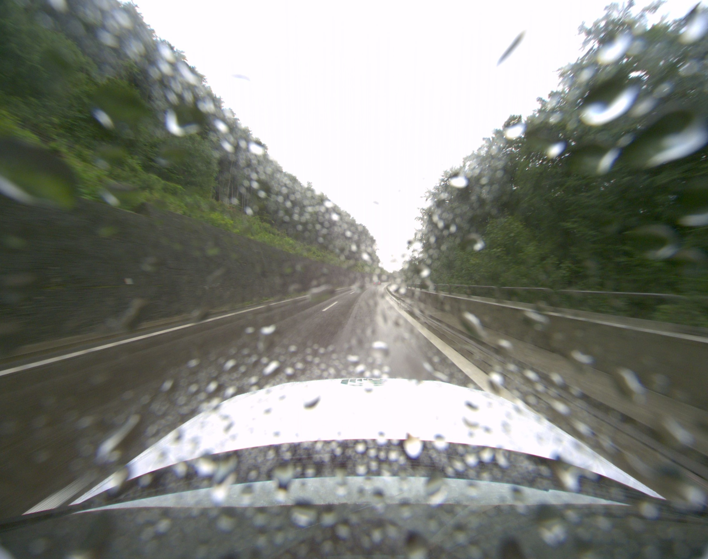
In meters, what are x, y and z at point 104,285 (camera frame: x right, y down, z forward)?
(-8.00, 0.22, 8.31)

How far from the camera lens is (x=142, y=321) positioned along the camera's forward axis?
9109 millimetres

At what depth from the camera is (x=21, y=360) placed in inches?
208

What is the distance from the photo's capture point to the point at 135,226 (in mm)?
10410

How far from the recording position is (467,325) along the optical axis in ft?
24.9

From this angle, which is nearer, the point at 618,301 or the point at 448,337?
the point at 448,337

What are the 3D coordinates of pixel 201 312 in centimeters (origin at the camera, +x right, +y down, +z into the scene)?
(-726, 159, 1224)

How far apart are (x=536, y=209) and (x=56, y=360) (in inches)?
1438

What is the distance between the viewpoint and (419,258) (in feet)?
138

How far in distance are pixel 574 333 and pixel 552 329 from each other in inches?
18.6

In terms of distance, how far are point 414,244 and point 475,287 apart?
85.8 ft

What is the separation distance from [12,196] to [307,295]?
871 inches

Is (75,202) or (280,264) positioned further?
(280,264)

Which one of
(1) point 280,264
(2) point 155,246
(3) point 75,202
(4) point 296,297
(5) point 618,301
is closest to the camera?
(3) point 75,202

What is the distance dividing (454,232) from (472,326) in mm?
39718

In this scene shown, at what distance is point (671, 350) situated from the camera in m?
2.88

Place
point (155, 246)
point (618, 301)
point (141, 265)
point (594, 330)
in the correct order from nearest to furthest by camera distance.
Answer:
point (594, 330)
point (141, 265)
point (155, 246)
point (618, 301)

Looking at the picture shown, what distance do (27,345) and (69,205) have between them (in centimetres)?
451

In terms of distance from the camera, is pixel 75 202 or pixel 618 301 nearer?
pixel 75 202

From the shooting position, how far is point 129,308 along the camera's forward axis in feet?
29.0

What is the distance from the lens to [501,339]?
5.78 m

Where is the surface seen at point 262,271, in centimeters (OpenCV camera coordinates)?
(-796, -56, 2184)

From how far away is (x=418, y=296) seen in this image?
55.2 ft
